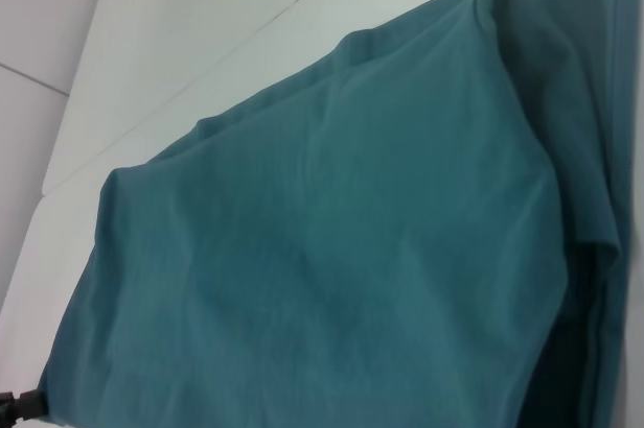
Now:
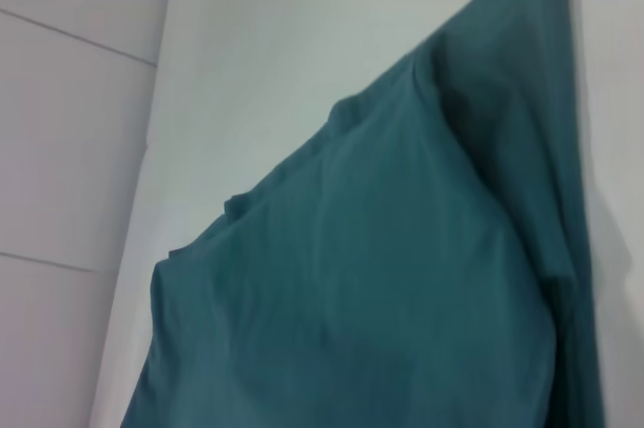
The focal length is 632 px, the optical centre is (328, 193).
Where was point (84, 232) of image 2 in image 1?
out of view
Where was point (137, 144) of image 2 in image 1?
[32, 187]
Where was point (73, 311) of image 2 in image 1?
out of view
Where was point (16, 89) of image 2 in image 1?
out of view
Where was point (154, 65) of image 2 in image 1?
[66, 93]
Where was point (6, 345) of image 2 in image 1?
out of view
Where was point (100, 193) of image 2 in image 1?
out of view
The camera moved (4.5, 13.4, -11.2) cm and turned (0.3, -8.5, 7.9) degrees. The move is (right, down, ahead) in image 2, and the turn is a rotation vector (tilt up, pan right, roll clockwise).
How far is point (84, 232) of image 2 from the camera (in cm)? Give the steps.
Match in image 1: out of view, so can't triangulate
Depth by eye: about 104.2 cm
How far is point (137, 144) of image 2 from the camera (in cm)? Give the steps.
Match in image 1: (32, 187)
Lens distortion: small
Corrected for the turn = (32, 187) rotated by (-0.3, 8.5, -7.9) degrees = (141, 223)
Disparity in y = 223 - 144 = 79 px
Pixels from centre = 223 - 193 = 30 px
Depth = (focal length * move down - pixels from centre * move ahead) / disparity = (632 * 13.4 - 30 * (-11.2)) / 79 = (8468.8 - (-336)) / 79 = 8804.8 / 79 = 111.5 cm
